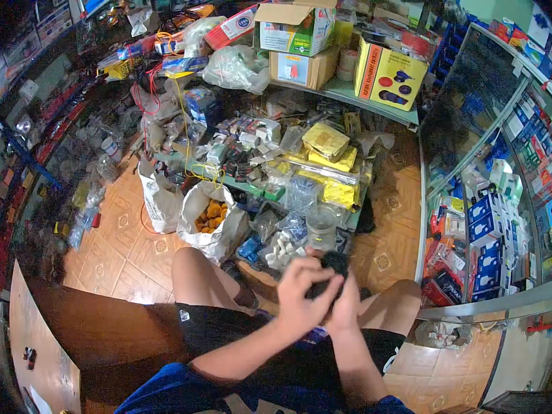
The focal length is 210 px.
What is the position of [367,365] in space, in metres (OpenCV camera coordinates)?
(0.156, 0.275, 0.265)

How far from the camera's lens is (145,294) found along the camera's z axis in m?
0.945

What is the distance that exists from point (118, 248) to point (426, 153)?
2178mm

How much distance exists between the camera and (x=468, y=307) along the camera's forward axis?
47.3 cm

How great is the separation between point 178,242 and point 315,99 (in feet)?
3.662

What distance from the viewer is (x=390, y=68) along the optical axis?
0.413 metres

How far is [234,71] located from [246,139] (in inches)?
22.49

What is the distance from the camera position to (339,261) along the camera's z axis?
0.996ft

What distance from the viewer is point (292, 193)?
3.019 feet

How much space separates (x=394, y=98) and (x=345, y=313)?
0.569m

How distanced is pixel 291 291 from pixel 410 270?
1.056 m

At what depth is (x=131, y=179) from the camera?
1302mm

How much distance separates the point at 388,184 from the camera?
1236 mm

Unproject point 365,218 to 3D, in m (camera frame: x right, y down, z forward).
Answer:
(0.502, 0.062, 1.116)

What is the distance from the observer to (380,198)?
117.8cm

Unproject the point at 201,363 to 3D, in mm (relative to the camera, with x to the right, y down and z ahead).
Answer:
(-139, 282, 290)

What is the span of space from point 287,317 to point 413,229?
1.124m

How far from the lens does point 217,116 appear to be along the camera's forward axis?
1.126 metres
